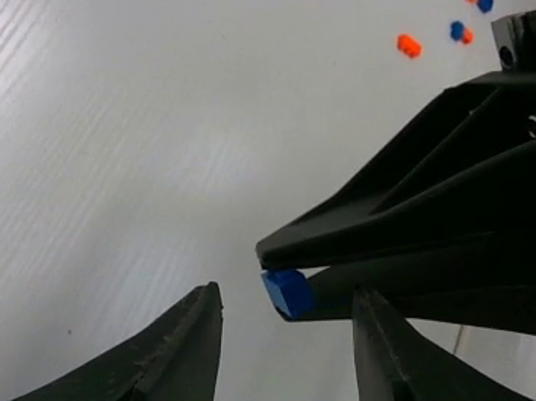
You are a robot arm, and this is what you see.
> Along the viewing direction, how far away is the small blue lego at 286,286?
159mm.
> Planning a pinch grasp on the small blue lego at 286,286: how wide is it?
11mm.
